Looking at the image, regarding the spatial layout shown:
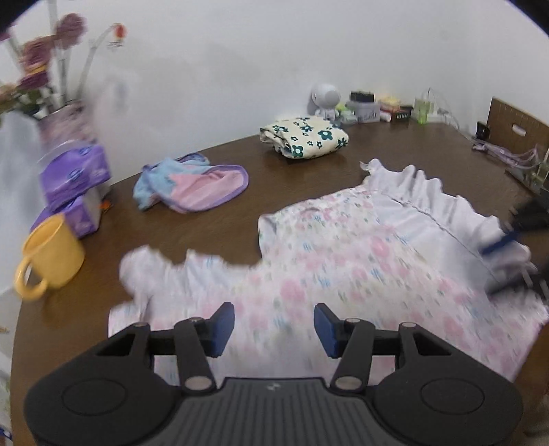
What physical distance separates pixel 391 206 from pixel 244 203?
225 mm

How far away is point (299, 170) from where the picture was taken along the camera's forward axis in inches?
18.31

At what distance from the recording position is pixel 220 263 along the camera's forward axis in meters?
0.274

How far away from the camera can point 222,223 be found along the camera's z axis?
36.0 cm

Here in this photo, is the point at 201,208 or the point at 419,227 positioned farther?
the point at 201,208

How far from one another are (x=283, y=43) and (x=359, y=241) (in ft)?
1.982

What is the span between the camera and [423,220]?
321 mm

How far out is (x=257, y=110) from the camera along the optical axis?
63.2 centimetres

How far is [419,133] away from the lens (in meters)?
0.644

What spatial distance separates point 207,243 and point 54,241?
0.236m

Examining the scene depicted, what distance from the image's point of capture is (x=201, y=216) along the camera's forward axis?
0.378 m

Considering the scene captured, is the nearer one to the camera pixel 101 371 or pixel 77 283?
pixel 101 371

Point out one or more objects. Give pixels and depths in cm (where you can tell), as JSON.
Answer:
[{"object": "yellow mug", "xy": [51, 257]}, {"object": "pink floral dress", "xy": [326, 270], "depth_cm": 26.7}, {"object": "brown table", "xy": [212, 233], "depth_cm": 34.6}, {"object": "cardboard box", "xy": [518, 129]}, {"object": "folded floral cloth", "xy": [305, 138], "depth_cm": 47.6}]

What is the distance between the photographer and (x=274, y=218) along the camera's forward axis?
1.125 ft

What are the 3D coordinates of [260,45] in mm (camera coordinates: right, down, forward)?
(-36, -533, 514)

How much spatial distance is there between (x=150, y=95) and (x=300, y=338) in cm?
61.0

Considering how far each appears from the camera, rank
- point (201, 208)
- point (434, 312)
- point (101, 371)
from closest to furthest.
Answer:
point (101, 371)
point (434, 312)
point (201, 208)

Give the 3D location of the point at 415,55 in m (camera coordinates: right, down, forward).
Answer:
(0.569, -0.783, 0.691)
